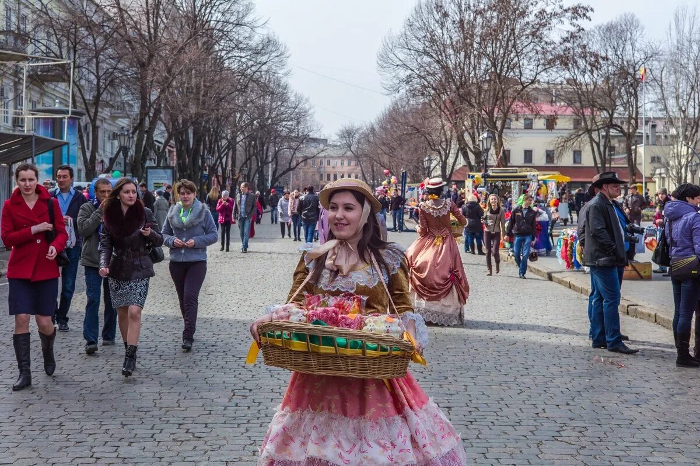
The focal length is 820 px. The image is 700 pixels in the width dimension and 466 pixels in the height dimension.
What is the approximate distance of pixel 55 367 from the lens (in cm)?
716

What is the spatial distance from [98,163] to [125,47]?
21.9 m

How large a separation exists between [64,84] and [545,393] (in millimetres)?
41204

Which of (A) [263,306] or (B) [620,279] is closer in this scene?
(B) [620,279]

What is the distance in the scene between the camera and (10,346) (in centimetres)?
842

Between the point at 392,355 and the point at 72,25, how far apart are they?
2755 centimetres

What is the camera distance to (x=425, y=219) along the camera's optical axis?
1080 cm

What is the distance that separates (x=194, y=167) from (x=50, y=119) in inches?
607

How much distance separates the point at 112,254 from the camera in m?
7.45

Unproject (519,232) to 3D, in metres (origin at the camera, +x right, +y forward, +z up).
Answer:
(3.33, 16.09, 0.01)

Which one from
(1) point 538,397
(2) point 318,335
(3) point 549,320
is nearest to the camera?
(2) point 318,335

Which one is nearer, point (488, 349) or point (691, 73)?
point (488, 349)

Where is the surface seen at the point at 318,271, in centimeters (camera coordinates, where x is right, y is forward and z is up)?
(-15, 384, -18)

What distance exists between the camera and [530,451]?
5066 millimetres

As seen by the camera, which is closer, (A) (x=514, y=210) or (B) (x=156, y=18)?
(A) (x=514, y=210)

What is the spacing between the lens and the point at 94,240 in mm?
8430

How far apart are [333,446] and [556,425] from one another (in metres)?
2.66

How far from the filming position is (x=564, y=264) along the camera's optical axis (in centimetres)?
1759

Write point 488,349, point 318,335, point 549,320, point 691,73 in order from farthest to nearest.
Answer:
point 691,73 → point 549,320 → point 488,349 → point 318,335

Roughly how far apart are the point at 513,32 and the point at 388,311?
115 ft

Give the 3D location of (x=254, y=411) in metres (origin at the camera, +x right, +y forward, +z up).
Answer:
(-0.69, 5.90, -1.29)

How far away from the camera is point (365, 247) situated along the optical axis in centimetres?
383

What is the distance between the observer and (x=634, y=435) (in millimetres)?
5449
